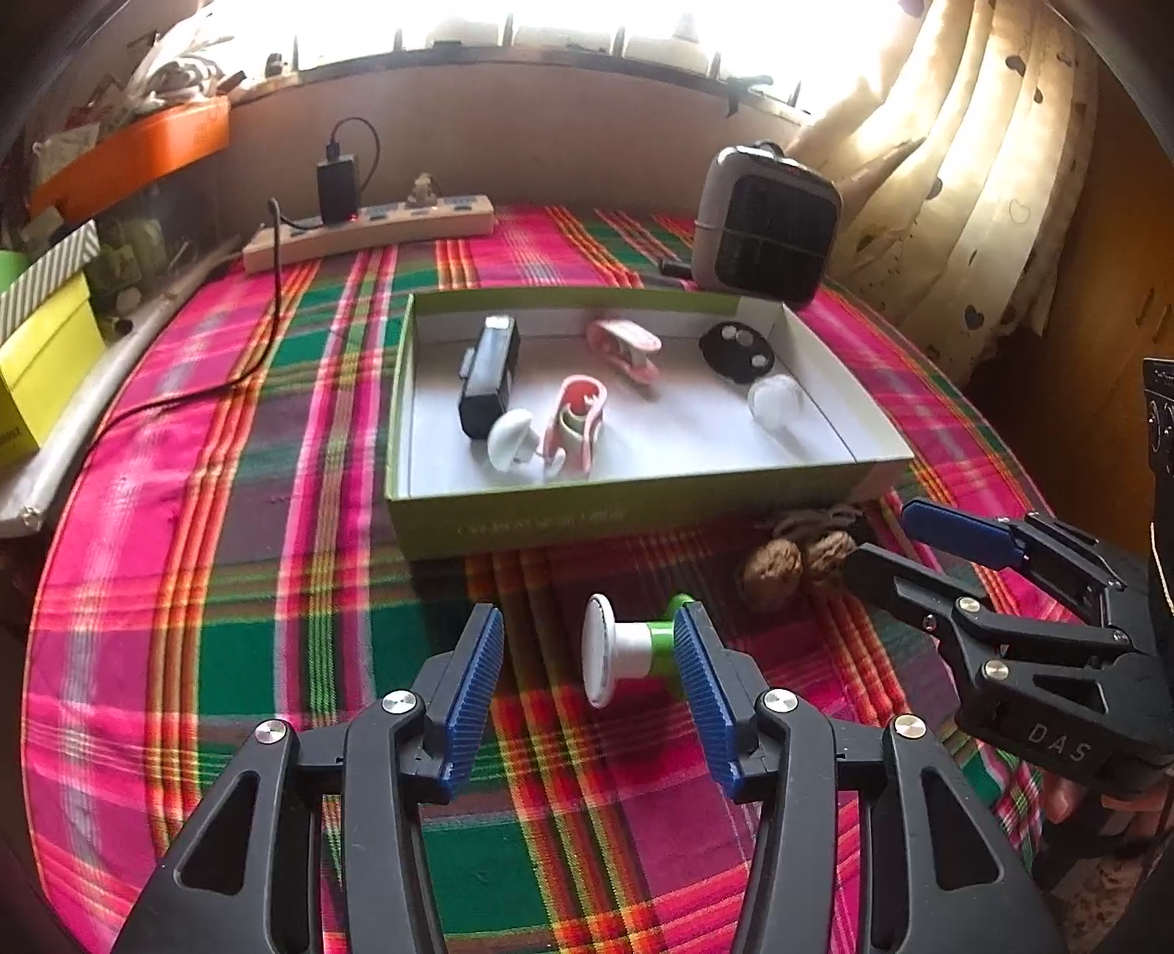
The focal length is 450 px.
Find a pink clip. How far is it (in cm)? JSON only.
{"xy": [621, 343], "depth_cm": 23.1}
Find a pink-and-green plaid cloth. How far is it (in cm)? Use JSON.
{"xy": [226, 581], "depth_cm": 13.6}
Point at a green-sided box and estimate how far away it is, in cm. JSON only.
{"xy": [682, 452], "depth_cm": 21.1}
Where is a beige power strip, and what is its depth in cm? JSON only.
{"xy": [458, 216], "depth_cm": 35.2}
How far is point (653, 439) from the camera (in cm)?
21.3
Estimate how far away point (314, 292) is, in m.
0.282
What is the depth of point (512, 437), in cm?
17.1
